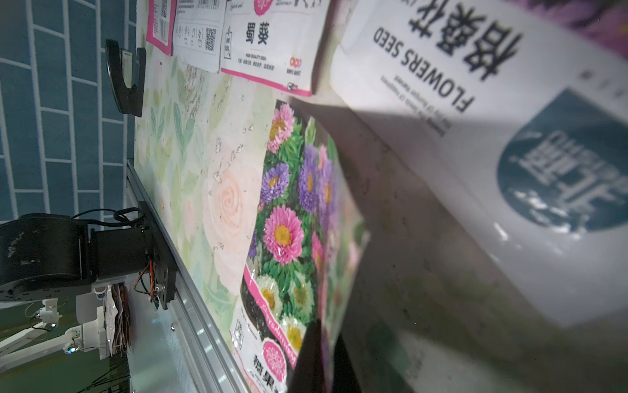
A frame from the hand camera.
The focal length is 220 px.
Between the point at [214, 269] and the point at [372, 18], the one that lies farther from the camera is the point at [214, 269].
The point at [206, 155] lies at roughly 20.1 cm from the camera.
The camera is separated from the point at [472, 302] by 6.6 cm.
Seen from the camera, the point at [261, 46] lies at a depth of 13.2 cm.
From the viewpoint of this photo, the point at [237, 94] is 15.8 cm away.
